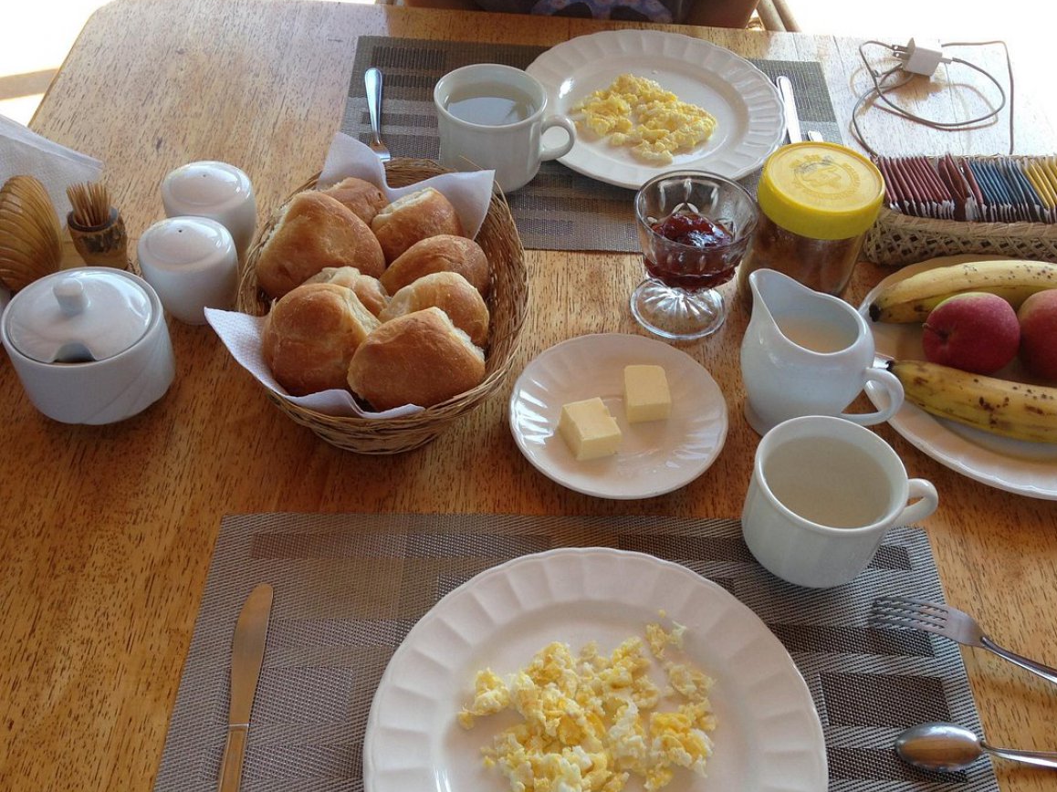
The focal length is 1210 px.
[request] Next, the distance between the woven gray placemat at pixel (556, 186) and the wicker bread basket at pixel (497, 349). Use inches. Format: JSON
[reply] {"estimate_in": 10.1}
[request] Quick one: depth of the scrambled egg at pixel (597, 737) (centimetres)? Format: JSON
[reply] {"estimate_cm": 67.2}
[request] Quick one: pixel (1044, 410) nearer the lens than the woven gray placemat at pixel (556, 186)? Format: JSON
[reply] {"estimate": true}
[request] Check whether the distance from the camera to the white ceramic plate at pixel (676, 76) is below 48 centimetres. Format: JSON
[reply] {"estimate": false}
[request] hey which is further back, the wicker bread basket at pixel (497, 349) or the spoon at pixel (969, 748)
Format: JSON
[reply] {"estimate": "wicker bread basket"}
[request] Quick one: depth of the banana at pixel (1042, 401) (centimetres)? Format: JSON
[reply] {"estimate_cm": 82.0}
